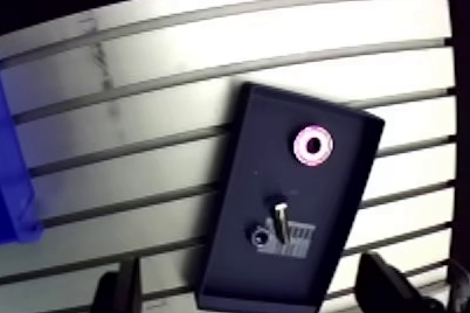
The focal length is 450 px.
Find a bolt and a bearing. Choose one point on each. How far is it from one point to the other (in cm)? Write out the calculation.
Bolt: pixel (277, 213), depth ~ 39.4 cm
Bearing: pixel (311, 144), depth ~ 37.7 cm
Difference in the image plane ~ 6.7 cm
Depth difference = 39.4 - 37.7 = 1.7 cm
Distance = sqrt(difference in the image plane**2 + depth difference**2) = sqrt(6.7**2 + 1.7**2) = 6.9 cm
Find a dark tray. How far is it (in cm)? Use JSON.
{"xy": [262, 297], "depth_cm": 43.4}
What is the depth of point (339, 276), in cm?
44.6
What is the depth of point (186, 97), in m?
0.36
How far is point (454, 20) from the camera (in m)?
1.20
